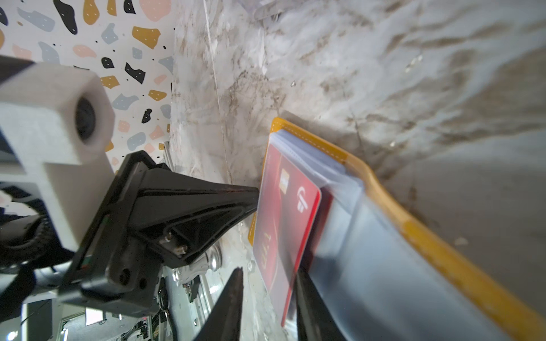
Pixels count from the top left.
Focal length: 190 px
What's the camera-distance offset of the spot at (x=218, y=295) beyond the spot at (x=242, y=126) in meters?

About 0.072 metres.

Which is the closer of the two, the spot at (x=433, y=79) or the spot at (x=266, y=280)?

The spot at (x=433, y=79).

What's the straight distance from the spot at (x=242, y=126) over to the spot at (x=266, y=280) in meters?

About 0.117 metres.

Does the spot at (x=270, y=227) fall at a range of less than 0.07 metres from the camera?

No.

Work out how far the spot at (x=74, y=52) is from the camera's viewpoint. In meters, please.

About 0.395 metres.

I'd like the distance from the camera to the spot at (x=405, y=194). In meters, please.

About 0.072 metres.

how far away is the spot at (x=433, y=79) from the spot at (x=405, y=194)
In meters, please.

About 0.039 metres.

